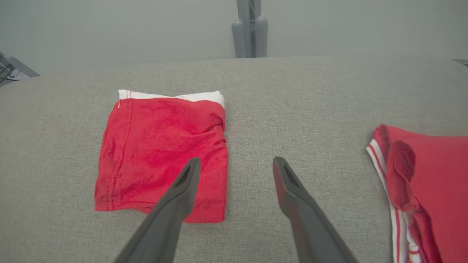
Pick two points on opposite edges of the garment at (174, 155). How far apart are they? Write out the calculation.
Real span ≈ 15.0 cm
Edge pixels: (100, 152), (227, 158)
Span in the image = sqrt((227 - 100)^2 + (158 - 152)^2) = 127 px
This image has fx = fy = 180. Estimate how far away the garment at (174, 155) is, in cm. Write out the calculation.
Depth = focal length * real span / span in the image = 180 * 15.0 / 127 = 21.3 cm
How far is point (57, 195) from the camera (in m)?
0.242
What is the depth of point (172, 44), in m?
0.644
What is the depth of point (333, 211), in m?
0.200
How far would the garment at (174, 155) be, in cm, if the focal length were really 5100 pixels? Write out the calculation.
Depth = focal length * real span / span in the image = 5100 * 15.0 / 127 = 602.4 cm
